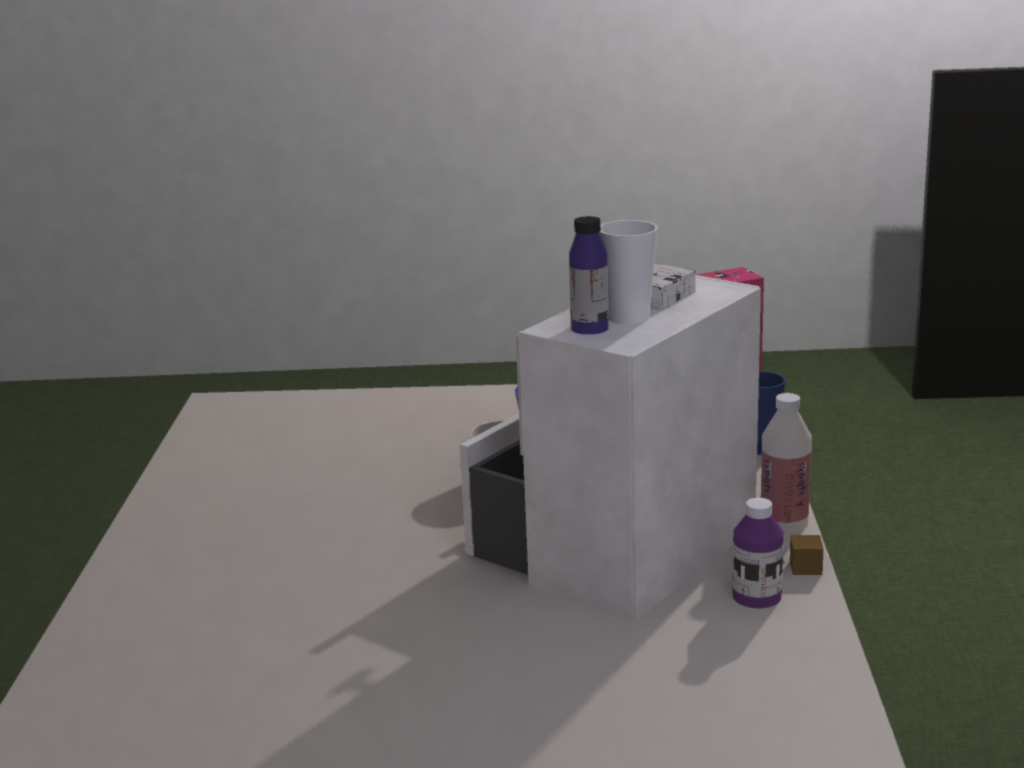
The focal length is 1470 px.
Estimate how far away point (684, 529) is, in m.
1.788
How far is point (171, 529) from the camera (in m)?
2.007
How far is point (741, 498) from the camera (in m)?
1.894
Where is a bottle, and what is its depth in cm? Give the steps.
Position in the image: (757, 557)
Opposite edges: (756, 607), (759, 498)
Size in the image = √((759 - 756)² + (607 - 498)²) = 109 px
Physical size ≈ 13.3 cm
Distance = focal length × physical size / size in the image = 1470 × 13.3 / 109 = 179.4 cm
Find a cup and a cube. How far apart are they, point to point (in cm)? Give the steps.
Cup: at (629, 269), depth ≈ 168.3 cm
Cube: at (806, 554), depth ≈ 181.0 cm
Gap in the image plane ≈ 41.0 cm
Depth gap = 181.0 - 168.3 = 12.7 cm
Total distance = √(gap in the image plane² + depth gap²) = √(41.0² + 12.7²) = 42.9 cm
